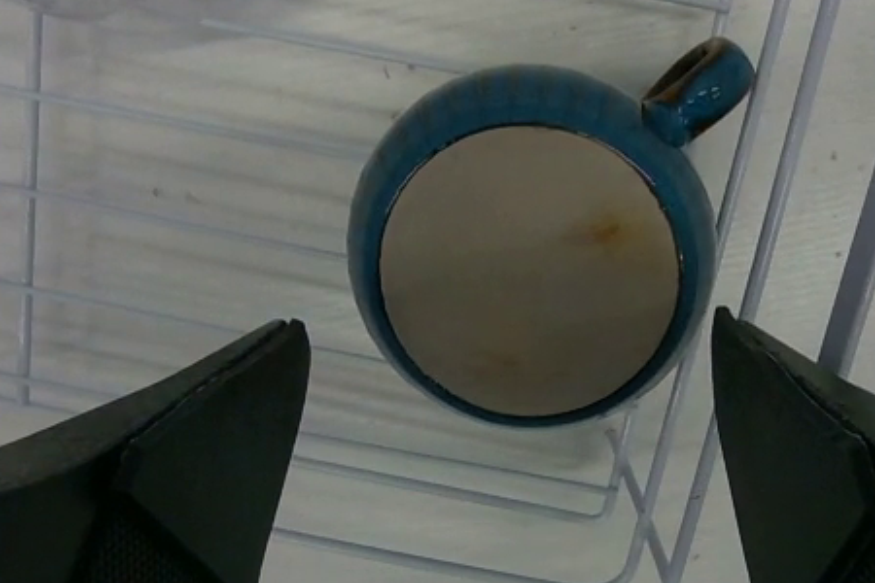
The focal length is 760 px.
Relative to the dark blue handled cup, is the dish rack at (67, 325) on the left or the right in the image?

Left.

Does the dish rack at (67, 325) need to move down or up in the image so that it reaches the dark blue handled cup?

Up.

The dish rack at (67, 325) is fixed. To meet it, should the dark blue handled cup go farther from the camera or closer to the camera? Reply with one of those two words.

Farther.

